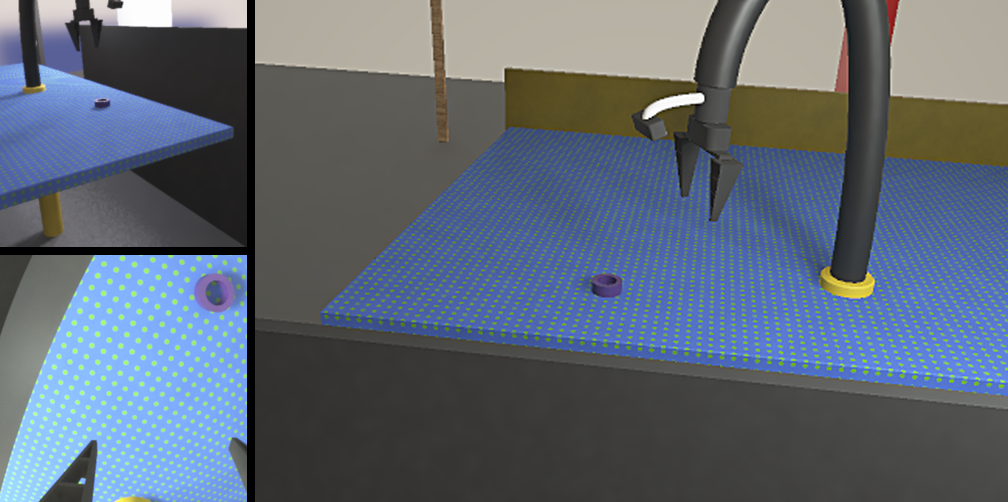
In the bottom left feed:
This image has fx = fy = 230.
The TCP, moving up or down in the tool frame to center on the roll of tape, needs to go 11 centimeters up.
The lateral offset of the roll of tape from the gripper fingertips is 10 centimeters right.
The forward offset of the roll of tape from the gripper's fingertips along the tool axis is 16 centimeters.
